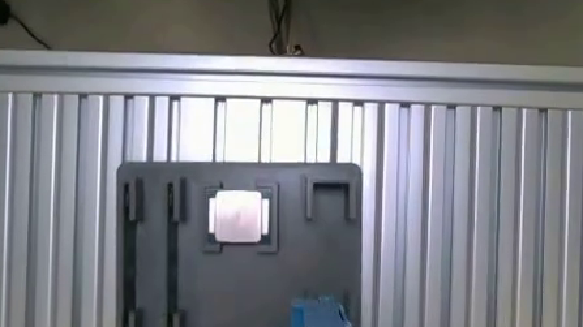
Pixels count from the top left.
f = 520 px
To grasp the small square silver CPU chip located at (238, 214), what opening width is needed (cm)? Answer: 4.7 centimetres or so.
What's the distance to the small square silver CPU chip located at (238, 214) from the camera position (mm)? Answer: 416 millimetres, roughly.
